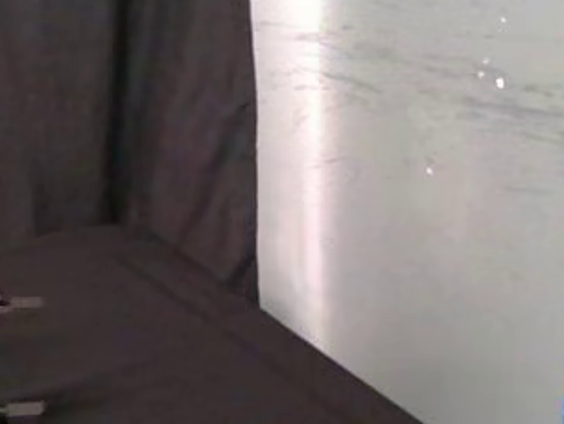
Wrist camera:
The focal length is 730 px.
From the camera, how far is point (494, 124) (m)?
0.779 meters

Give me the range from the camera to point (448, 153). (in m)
0.838 meters

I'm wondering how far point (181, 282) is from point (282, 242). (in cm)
46.1 centimeters

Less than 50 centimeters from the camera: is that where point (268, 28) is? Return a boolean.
false

